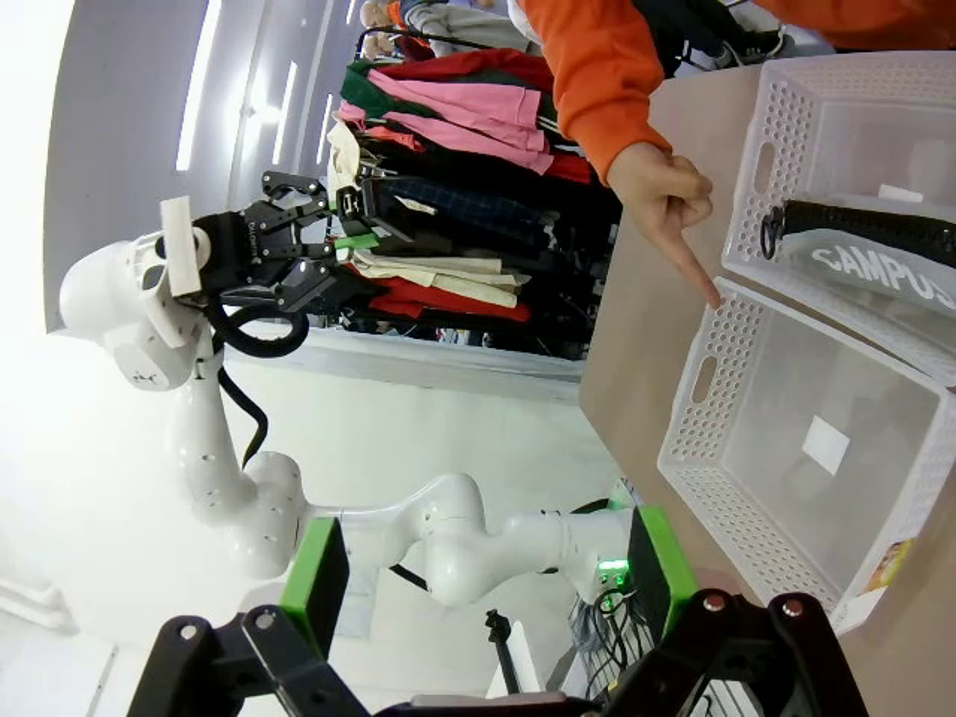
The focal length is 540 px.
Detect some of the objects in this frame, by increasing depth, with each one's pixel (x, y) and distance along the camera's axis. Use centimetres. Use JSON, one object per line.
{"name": "white plastic basket", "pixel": [820, 127], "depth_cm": 42.1}
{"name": "white plastic basket", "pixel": [808, 451], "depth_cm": 42.6}
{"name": "pink garment", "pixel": [507, 114], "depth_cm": 156.7}
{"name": "red garment", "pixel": [534, 70], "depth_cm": 160.3}
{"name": "pink garment", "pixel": [451, 136], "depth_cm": 161.6}
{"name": "red garment", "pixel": [378, 132], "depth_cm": 166.5}
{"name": "clothes rack", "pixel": [462, 157], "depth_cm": 167.3}
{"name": "pink garment", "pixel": [347, 111], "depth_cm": 169.5}
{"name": "red garment", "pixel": [574, 168], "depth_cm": 170.7}
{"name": "beige garment", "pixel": [344, 157], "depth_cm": 172.9}
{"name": "beige garment", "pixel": [483, 280], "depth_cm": 194.7}
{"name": "red garment", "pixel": [404, 298], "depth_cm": 205.0}
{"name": "red garment", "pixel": [411, 48], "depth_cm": 219.6}

